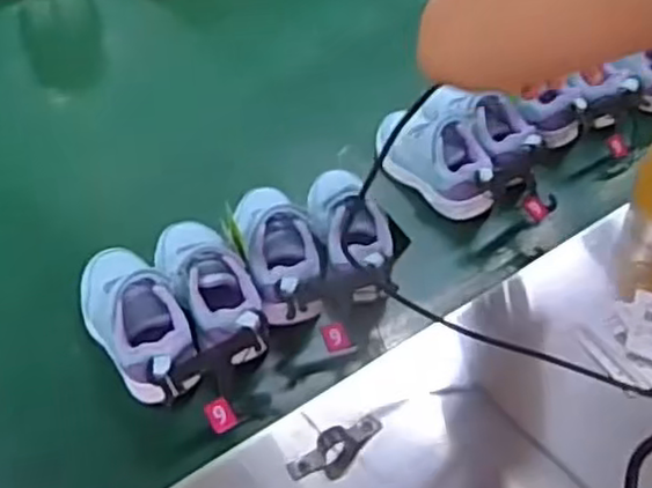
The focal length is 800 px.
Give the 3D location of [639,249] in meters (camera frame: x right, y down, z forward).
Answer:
(0.299, 0.005, 0.770)

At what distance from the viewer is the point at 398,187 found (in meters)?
0.818

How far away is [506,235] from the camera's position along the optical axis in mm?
825

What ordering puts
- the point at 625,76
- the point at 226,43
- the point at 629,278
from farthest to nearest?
the point at 226,43 > the point at 625,76 > the point at 629,278

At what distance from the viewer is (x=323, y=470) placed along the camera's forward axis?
1.911ft

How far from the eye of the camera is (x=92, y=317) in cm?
67.6

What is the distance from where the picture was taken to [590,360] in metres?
0.663

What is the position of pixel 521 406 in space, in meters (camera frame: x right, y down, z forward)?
(0.157, 0.130, 0.645)

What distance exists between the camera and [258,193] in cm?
77.5

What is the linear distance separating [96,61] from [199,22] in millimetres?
147

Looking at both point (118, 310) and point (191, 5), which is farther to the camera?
point (191, 5)

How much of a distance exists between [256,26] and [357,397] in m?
0.513

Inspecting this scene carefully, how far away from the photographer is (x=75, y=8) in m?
1.039

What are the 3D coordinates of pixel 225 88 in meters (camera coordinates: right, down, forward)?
(-0.120, -0.186, 0.954)

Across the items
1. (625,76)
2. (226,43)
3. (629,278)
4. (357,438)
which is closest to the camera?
(357,438)

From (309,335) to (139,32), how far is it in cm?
51.5

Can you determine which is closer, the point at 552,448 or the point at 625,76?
the point at 552,448

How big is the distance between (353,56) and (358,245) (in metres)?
0.365

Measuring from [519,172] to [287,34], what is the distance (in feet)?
1.240

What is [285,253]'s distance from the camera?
70.0cm

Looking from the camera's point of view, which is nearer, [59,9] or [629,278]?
[629,278]

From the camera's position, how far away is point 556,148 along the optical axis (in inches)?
34.79

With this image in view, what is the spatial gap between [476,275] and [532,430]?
0.197 m
